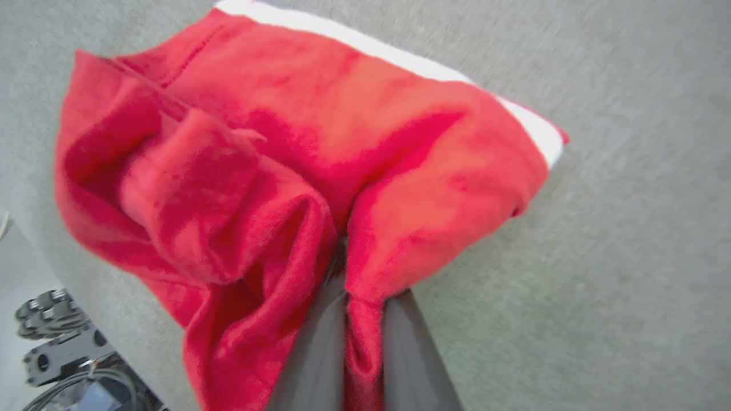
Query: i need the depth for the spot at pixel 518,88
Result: ~0.135 m
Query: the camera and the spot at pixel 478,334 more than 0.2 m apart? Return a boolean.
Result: false
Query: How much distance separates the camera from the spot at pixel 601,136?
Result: ~0.132 m
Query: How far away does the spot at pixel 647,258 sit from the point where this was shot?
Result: ~0.123 m
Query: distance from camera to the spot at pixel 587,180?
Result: ~0.129 m
